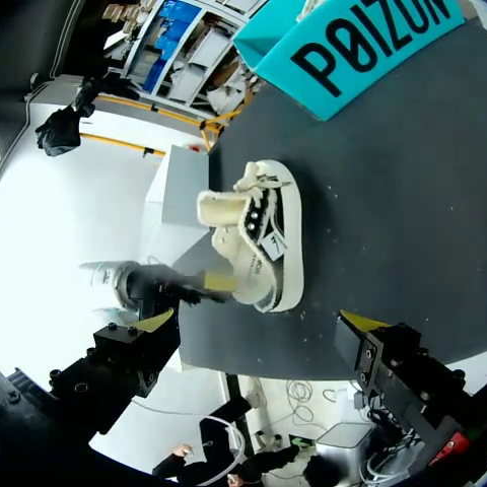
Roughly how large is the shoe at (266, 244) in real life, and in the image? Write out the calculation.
Real size ≈ 20.4 cm
Edges: (238, 181), (294, 305)
Size in pixels = √((294 − 238)² + (305 − 181)²) = 136 px
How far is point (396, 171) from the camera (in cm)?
21.6
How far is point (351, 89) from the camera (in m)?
0.249
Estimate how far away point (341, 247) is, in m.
0.270
